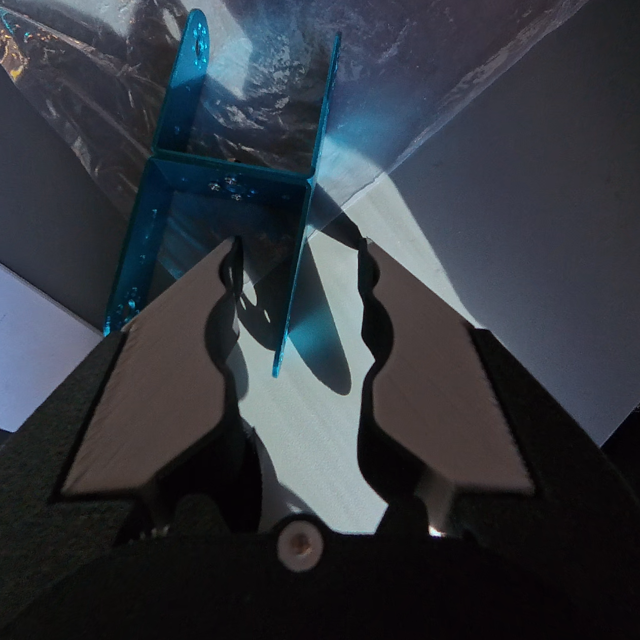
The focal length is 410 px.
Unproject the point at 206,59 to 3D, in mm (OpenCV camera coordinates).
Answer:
(-47, -109, 158)

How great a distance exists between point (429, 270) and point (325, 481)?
3.35 inches

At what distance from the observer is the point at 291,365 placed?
5.94 inches

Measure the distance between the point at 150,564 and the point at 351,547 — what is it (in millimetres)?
25

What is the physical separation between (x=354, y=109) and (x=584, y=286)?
4.46 inches

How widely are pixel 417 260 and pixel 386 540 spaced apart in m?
0.12

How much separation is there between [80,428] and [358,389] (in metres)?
0.10

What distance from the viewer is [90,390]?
78mm

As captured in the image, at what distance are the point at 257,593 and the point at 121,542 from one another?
0.02m

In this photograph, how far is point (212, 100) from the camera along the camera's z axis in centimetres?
16.0

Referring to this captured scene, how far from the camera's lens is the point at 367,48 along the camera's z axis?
0.540 ft

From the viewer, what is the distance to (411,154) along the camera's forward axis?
0.527 ft

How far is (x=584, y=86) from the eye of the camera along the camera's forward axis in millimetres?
166

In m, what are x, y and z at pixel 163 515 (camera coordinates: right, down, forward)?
(-0.025, 0.031, 0.068)

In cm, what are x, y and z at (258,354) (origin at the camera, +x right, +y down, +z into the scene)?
(-2.3, 1.2, 15.1)

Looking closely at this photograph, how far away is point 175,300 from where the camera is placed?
101 mm

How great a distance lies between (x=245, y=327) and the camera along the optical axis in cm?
15.1

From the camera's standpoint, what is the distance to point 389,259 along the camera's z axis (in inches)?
4.73
